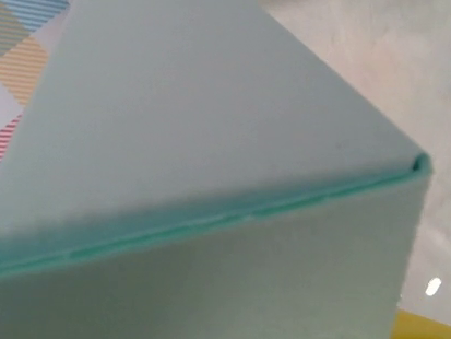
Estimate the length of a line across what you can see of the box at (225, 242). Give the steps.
Real size ≈ 5.3 cm
Edges: (14, 136), (389, 324)
Size in pixels = √((389 − 14)² + (324 − 136)²) = 419 px
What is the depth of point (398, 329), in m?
0.07
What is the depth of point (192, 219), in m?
0.04
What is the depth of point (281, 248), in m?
0.04
